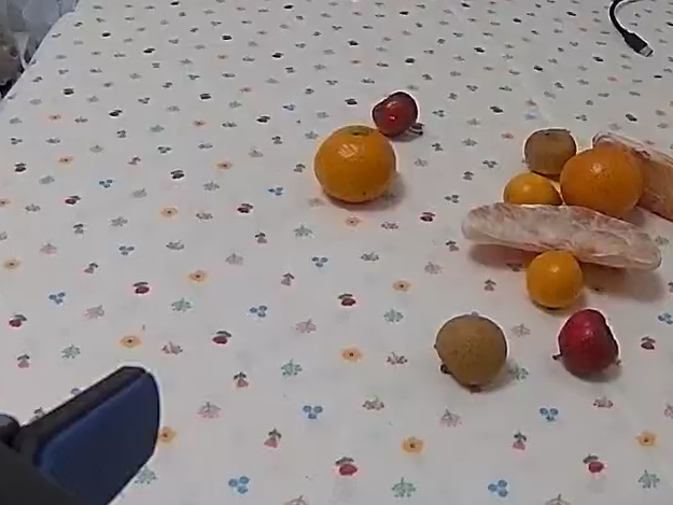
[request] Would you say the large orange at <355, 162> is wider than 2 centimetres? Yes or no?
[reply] yes
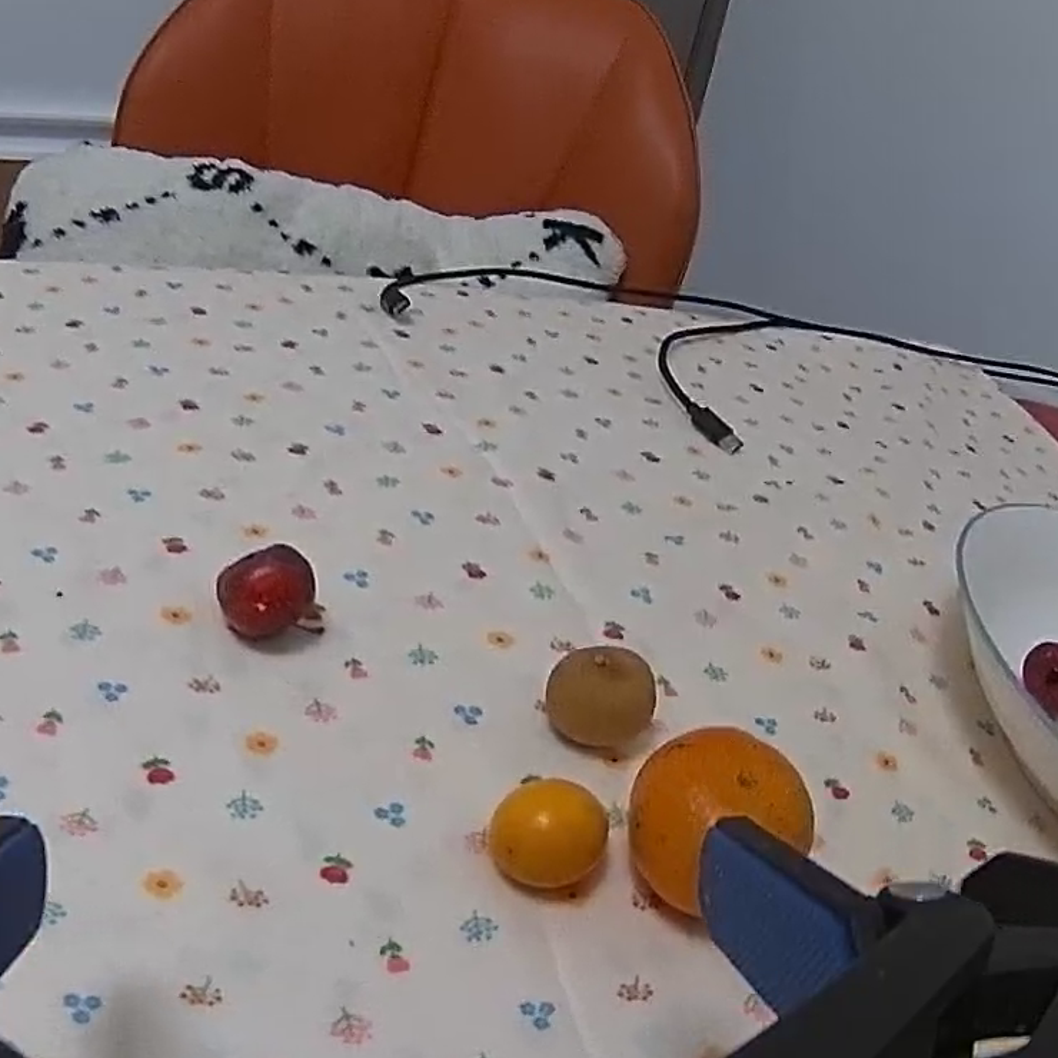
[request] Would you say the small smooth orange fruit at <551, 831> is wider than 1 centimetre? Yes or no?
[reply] yes
